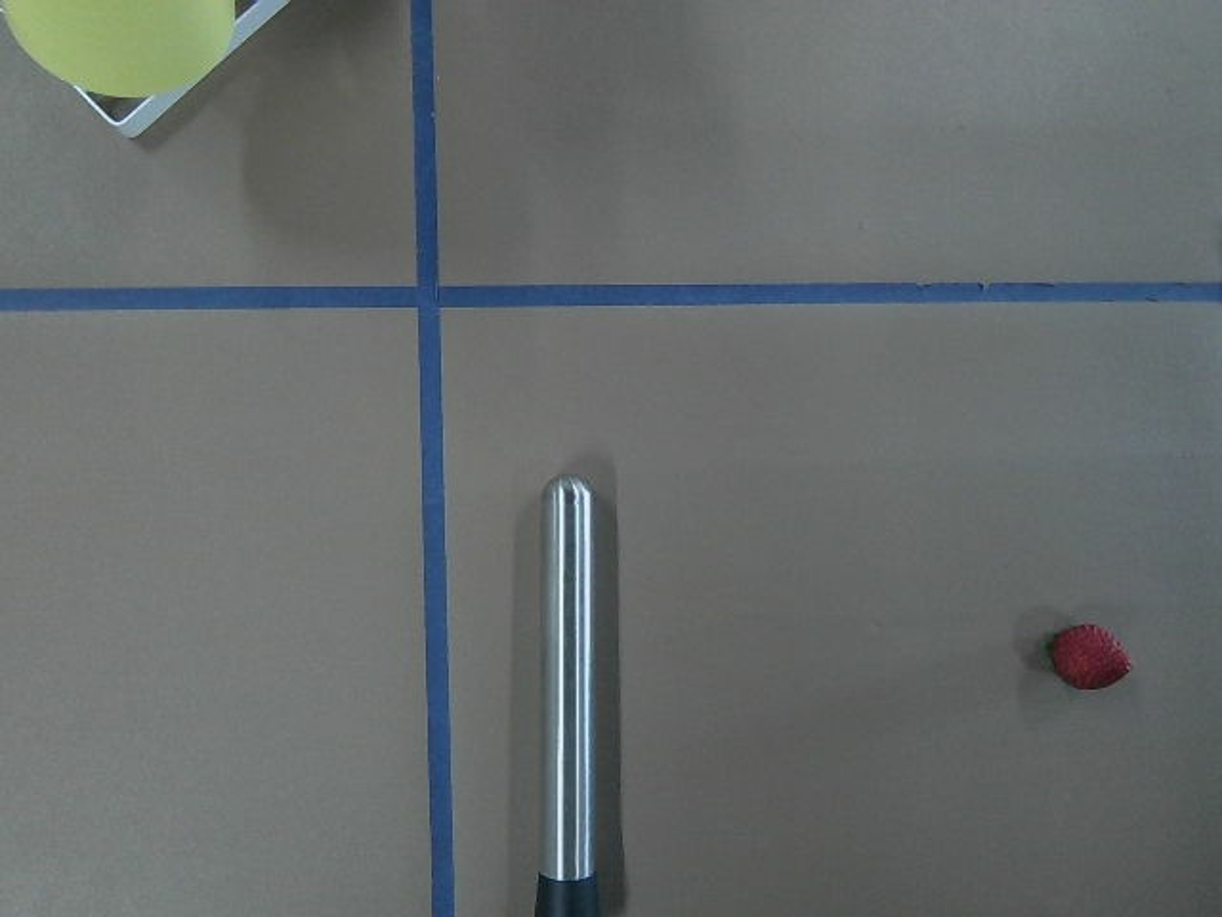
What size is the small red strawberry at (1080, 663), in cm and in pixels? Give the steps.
True size ≈ 2.9 cm
Endpoints: (1065, 680), (1109, 635)
Size in pixels = √((1109 − 1065)² + (680 − 635)²) = 63 px
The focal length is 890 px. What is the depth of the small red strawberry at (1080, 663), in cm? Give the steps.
Distance from the camera = focal length × true size / size in pixels = 890 × 2.9 / 63 = 41.0 cm
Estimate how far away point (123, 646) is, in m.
0.39
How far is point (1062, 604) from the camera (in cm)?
43.1
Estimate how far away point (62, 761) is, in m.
0.38
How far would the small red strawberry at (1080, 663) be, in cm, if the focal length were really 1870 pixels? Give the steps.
Distance from the camera = focal length × true size / size in pixels = 1870 × 2.9 / 63 = 86.1 cm
